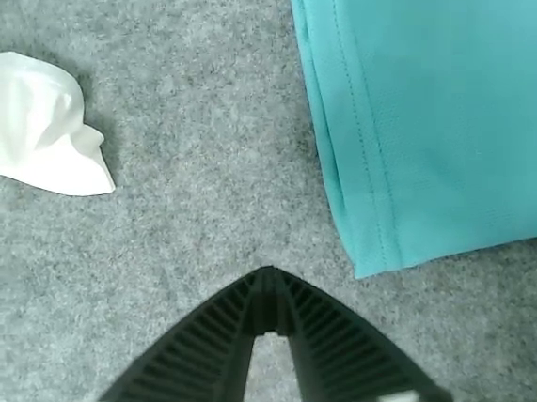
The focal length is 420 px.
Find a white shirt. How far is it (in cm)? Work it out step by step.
Location: (48, 131)
Edges: (57, 67), (57, 193)
Span in pixels = 193 - 67 = 126 px
Real span: about 5.4 cm
Distance from the camera = focal length * real span / span in pixels = 420 * 5.4 / 126 = 18.0 cm
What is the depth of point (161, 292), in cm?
19.7
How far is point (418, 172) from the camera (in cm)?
17.6
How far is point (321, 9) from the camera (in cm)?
17.1
